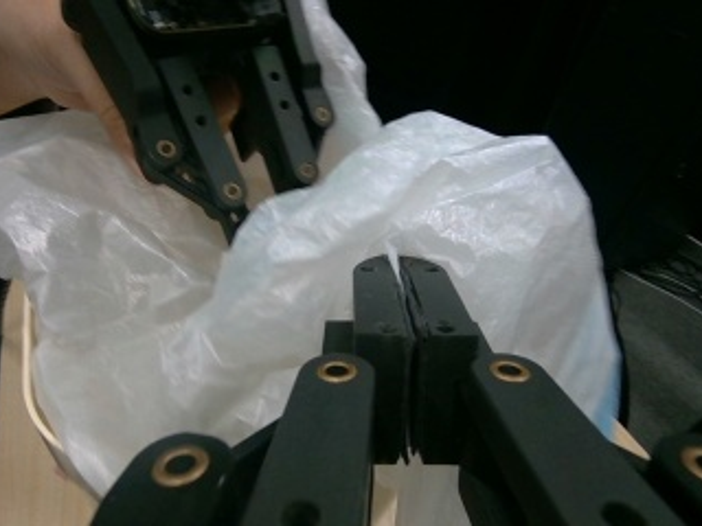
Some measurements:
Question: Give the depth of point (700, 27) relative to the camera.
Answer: 1.25 m.

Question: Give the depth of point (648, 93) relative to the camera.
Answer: 1.39 m.

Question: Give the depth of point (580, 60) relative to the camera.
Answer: 1.44 m.

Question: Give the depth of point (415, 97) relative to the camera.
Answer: 1.61 m.

